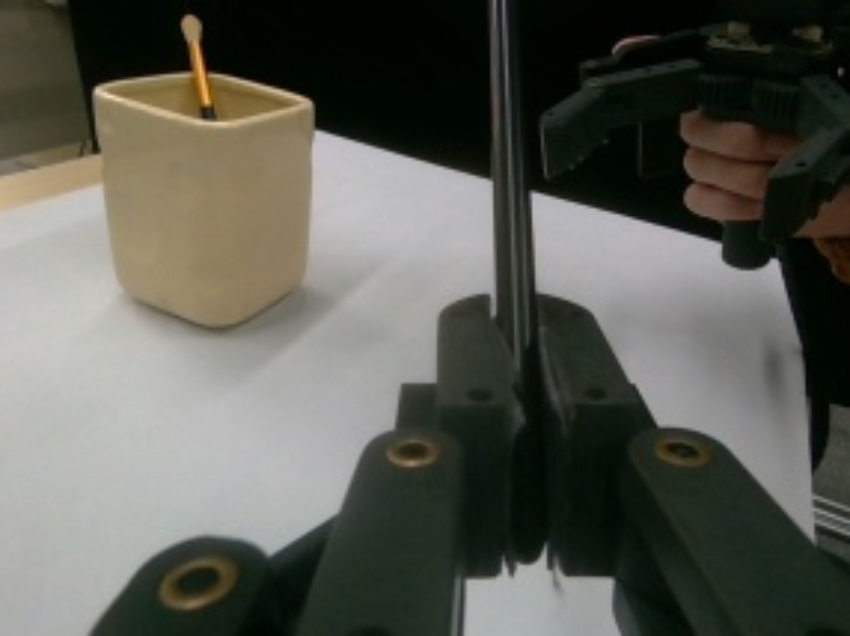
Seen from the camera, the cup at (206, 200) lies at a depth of 11.6 in.
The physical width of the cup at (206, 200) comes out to 3.8 in.
